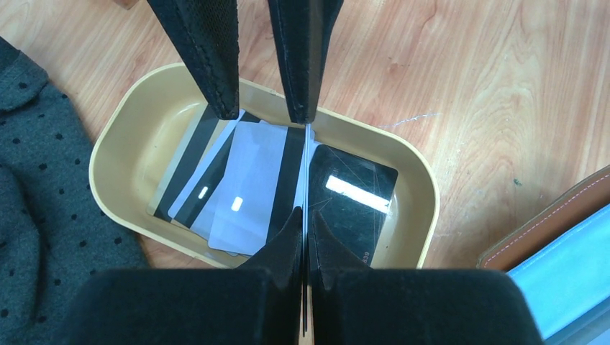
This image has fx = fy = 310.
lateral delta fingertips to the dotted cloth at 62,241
0.155 m to the left

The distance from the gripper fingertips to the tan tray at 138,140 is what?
Around 0.135 m

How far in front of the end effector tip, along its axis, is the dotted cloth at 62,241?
Around 0.008 m

